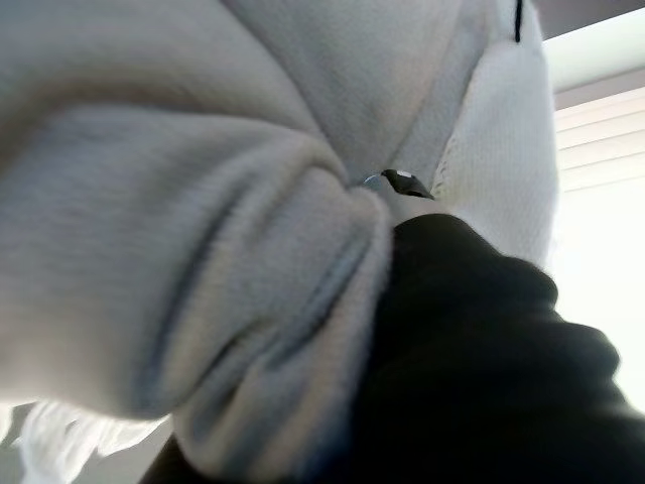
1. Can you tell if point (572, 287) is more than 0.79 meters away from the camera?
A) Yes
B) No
A
